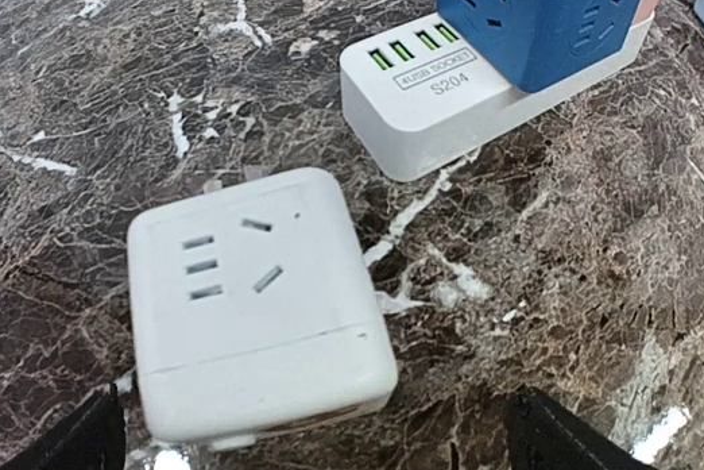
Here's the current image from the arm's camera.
<question>Down or up in the image: which way moves the gripper away from the white cube socket adapter?
[a] up
[b] down</question>
<answer>b</answer>
<question>Where is the white cube socket adapter relative to the white rectangular power strip in the image, left or right?
[a] right
[b] left</question>
<answer>b</answer>
<question>Compared to the white cube socket adapter, is the white rectangular power strip down or up on screen?
[a] up
[b] down</question>
<answer>a</answer>
